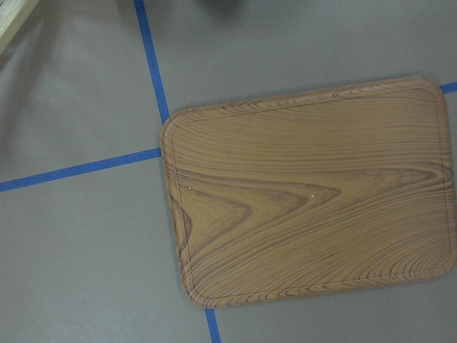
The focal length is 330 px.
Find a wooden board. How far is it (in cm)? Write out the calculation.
Location: (311, 193)
Opposite edges: (298, 94), (327, 292)
Span in pixels = sqrt((327 - 298)**2 + (292 - 94)**2) = 200 px
Actual span ~ 21.5 cm
Distance from the camera = focal length * actual span / span in pixels = 330 * 21.5 / 200 = 35.5 cm
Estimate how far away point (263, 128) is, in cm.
35.0
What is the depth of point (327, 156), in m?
0.350
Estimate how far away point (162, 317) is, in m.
0.374
